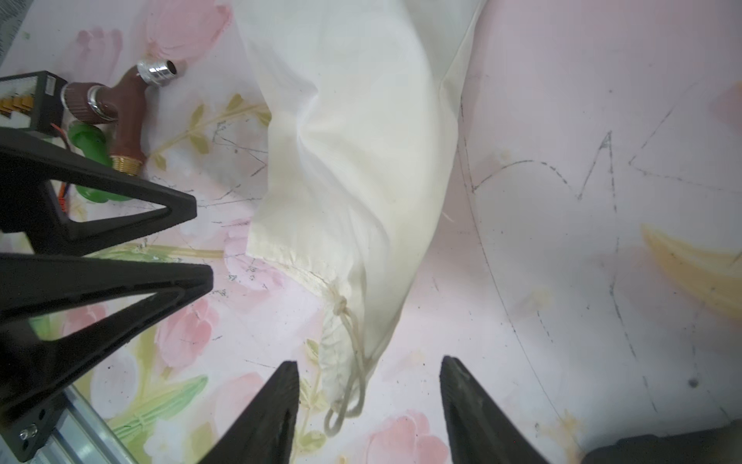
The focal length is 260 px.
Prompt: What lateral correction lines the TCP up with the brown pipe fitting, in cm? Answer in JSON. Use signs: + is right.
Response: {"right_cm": -27.4}

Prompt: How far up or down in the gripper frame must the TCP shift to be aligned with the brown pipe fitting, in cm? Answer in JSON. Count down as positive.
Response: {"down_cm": -7.4}

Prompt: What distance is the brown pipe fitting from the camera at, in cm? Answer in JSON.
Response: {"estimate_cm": 25.9}

